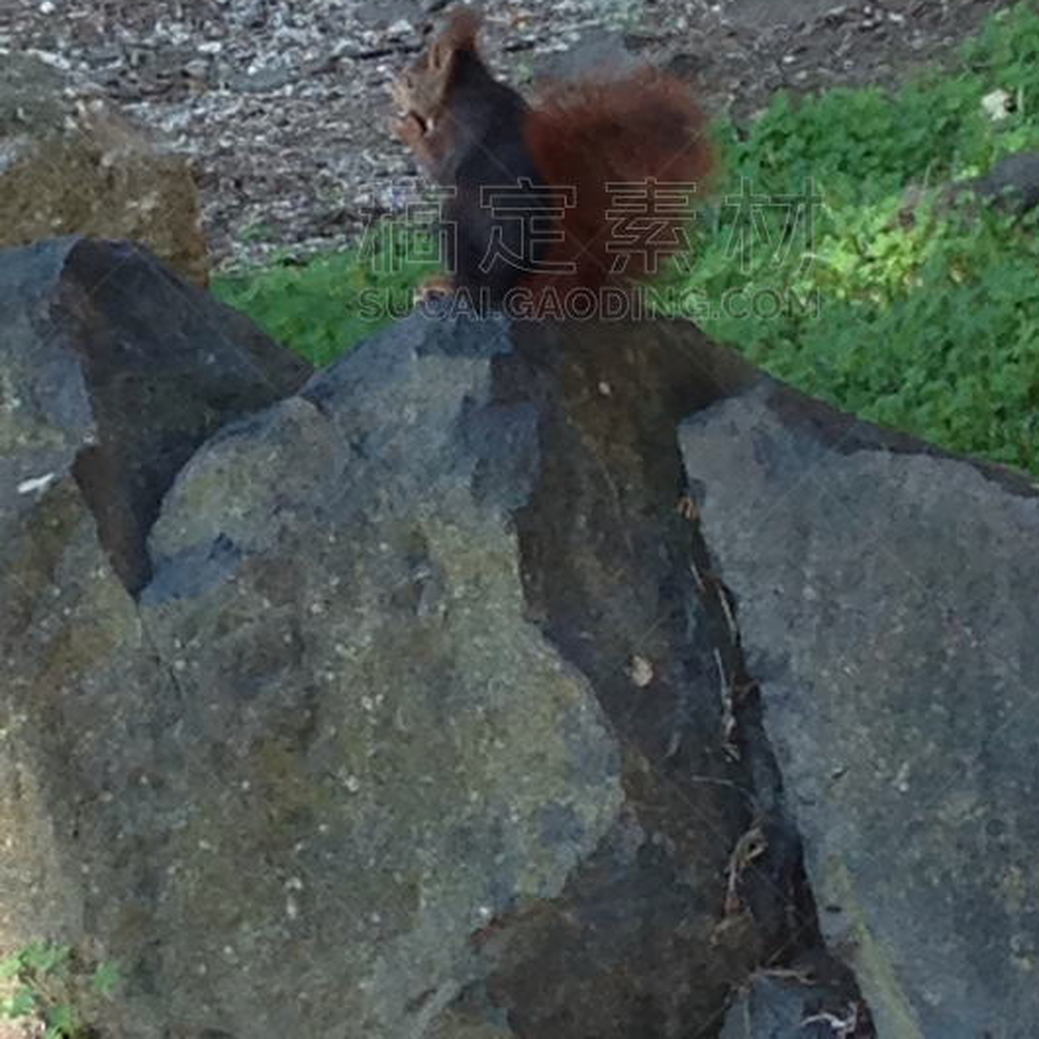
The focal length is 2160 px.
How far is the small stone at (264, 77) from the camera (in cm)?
709.8
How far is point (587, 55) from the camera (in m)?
6.484
